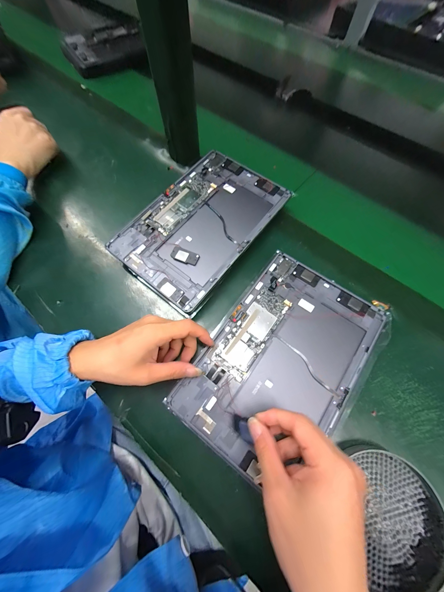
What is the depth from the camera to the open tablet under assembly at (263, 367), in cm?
26.4
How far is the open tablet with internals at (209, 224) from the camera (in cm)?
33.1
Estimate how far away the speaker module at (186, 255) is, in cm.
30.4
